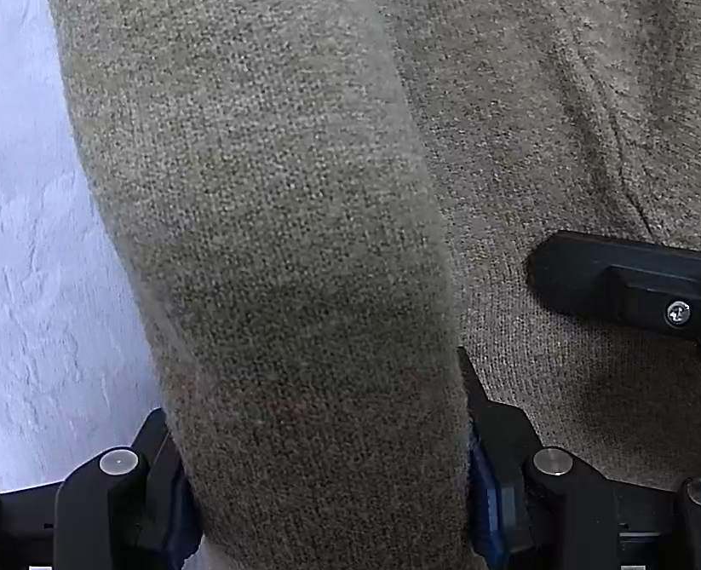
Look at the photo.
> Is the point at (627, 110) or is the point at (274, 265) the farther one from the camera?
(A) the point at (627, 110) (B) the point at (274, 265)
(A)
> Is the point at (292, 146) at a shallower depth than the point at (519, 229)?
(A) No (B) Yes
(B)
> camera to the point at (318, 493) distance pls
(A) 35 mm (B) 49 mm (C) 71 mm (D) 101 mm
(C)
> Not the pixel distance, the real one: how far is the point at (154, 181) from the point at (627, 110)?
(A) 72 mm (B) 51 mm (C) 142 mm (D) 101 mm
(C)
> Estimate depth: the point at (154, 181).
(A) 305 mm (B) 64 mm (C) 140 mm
(B)
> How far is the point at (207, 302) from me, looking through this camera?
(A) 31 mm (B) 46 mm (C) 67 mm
(C)
